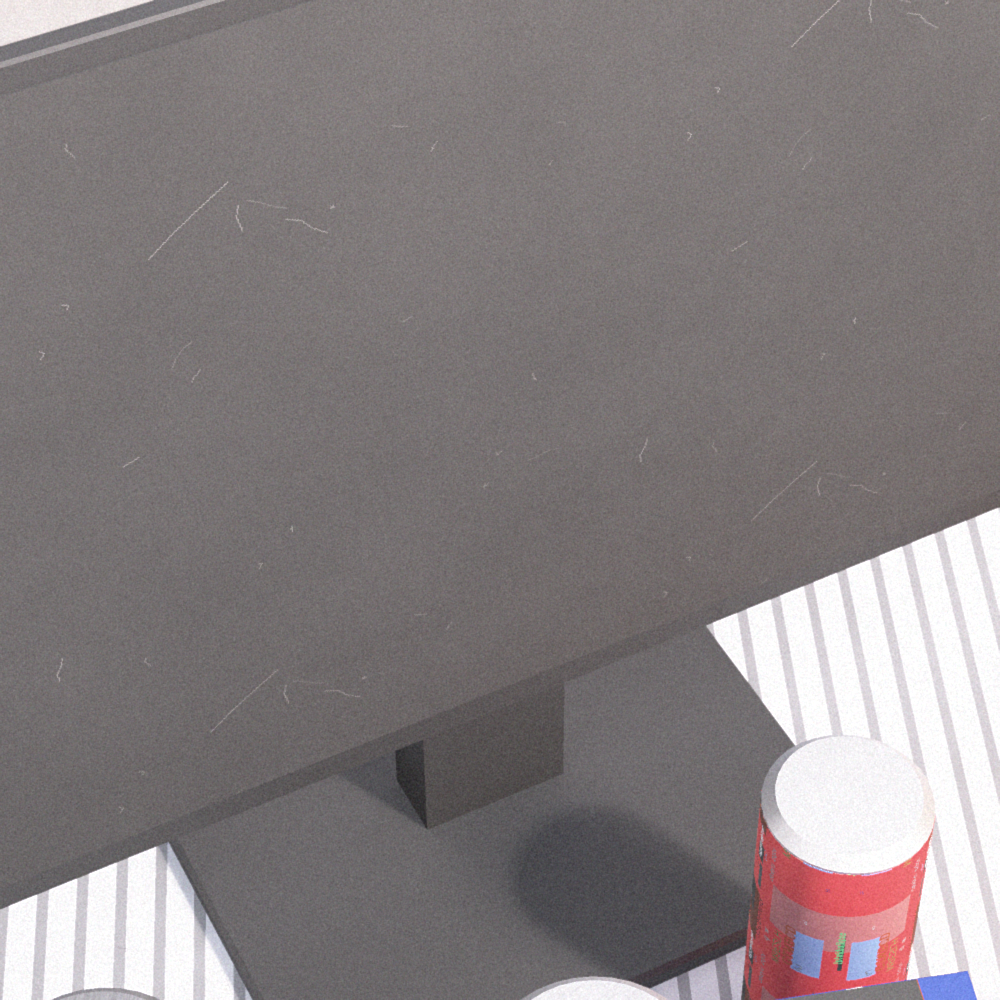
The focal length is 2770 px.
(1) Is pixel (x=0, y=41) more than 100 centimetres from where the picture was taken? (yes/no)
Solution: Yes
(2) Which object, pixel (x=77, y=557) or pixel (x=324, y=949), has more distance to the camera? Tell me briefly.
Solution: Between pixel (x=77, y=557) and pixel (x=324, y=949), the one lying at greater depth is pixel (x=324, y=949).
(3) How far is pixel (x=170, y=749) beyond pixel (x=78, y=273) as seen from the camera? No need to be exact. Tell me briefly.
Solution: Seen from the camera, pixel (x=170, y=749) lies further off than pixel (x=78, y=273) by about 15 centimetres.
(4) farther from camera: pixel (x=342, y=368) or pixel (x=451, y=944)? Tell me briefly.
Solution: Of pixel (x=342, y=368) and pixel (x=451, y=944), the more remote from the camera is pixel (x=451, y=944).
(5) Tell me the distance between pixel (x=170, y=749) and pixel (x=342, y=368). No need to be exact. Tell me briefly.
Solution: In the real scene, pixel (x=170, y=749) and pixel (x=342, y=368) are separated by 15 centimetres, point to point.
